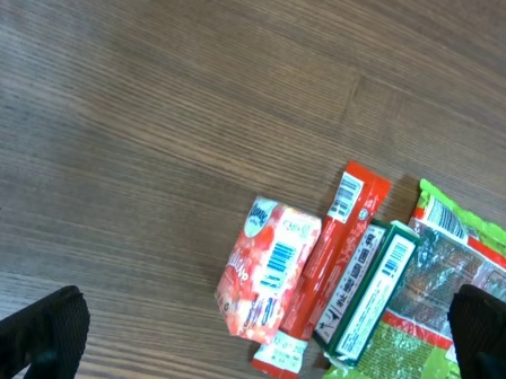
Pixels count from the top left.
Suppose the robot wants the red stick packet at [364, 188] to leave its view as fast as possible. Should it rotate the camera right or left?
left
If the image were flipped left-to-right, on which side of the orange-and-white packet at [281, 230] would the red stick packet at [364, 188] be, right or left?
left
